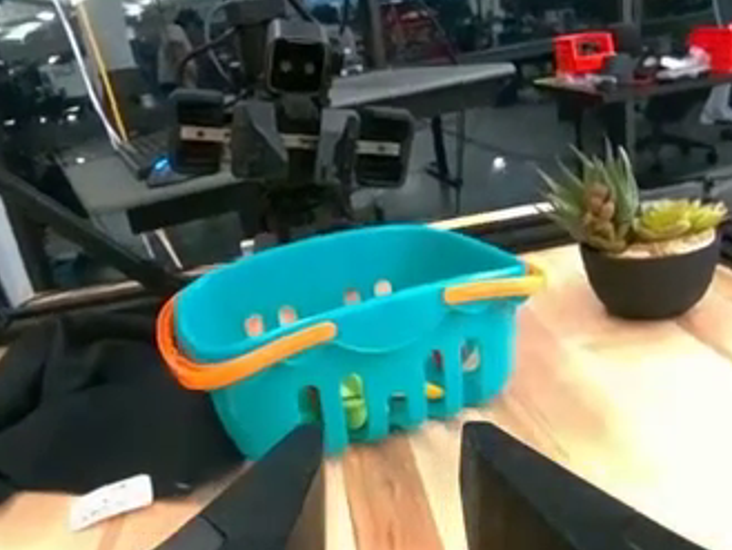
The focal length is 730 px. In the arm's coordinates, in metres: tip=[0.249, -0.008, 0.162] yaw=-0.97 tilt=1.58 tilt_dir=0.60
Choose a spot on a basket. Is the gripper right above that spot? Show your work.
Basket: pixel (343, 335)
Going straight down, the gripper lands: below the image
Offset right in the image ≈ -0.018 m
Offset up in the image ≈ 0.276 m
Image right, in the arm's axes = (cos(yaw), sin(yaw)) = (cos(-0.97), sin(-0.97)) = (0.565, -0.825)
Image up, in the arm's axes = (-sin(yaw), cos(yaw)) = (0.825, 0.565)
Move = offset right · image right + offset up · image up = -0.018 · (0.565, -0.825) + 0.276 · (0.825, 0.565) = (0.218, 0.171) m
Target = tip + move = (0.249, -0.008) + (0.218, 0.171) = (0.467, 0.163) m
Length of the move = √(0.218² + 0.171²) = 0.277 m
Lined up (within 0.02 m)? 0.277 ≥ 0.02, so no
